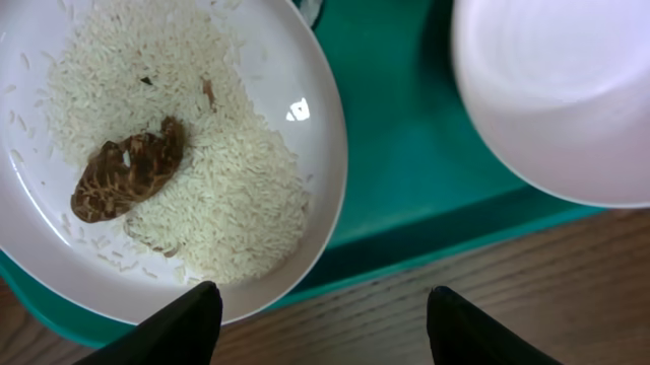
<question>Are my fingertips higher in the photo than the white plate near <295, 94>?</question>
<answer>no</answer>
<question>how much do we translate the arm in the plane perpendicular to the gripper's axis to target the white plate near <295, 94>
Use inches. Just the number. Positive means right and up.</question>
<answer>(-0.5, 1.7)</answer>
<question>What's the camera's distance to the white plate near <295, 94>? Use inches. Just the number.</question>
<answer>5.7</answer>
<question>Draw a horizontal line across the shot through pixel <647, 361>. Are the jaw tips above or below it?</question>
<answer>above</answer>
